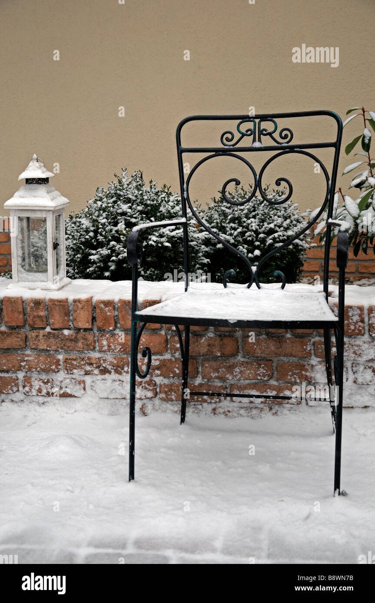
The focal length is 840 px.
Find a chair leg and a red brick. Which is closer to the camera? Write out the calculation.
Chair leg: pixel (339, 408), depth ~ 198.3 cm
Red brick: pixel (237, 369), depth ~ 245.7 cm
Compare the depths: 198.3 < 245.7
Closer to the camera: chair leg
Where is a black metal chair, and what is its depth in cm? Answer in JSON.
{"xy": [245, 295], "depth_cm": 233.1}
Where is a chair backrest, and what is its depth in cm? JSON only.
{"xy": [257, 143], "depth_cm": 242.8}
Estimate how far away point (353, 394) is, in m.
2.434
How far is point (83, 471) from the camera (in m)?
2.170
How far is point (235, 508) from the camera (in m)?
2.001
